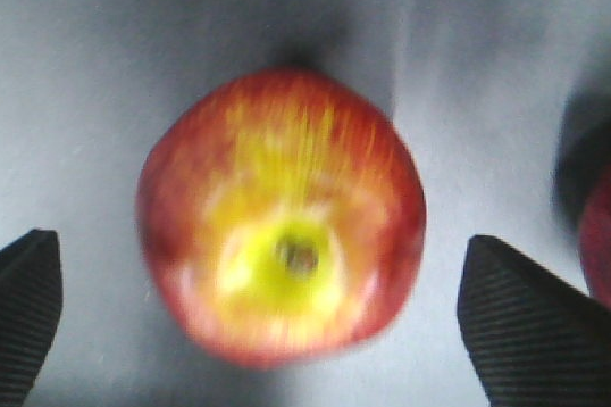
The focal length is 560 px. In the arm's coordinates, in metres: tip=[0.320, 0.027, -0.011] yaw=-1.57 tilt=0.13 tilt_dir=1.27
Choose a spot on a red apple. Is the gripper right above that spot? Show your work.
Red apple: pixel (281, 208)
Spot straight below the gripper: (269, 250)
Gap right in the image: about 0.002 m
Gap up in the image: about 0.010 m
Image right, in the arm's axes = (cos(yaw), sin(yaw)) = (cos(-1.57), sin(-1.57)) = (0.001, -1.000)
Image up, in the arm's axes = (-sin(yaw), cos(yaw)) = (1.000, 0.001)
Move = gap right * image right + gap up * image up = 0.002 * (0.001, -1.000) + 0.010 * (1.000, 0.001) = (0.010, -0.002) m
Goal = tip + move = (0.320, 0.027) + (0.010, -0.002) = (0.330, 0.025) m
Length of the move = sqrt(0.010^2 + (-0.002)^2) = 0.010 m
Lined up (within 0.02 m)? 0.010 < 0.02, so yes
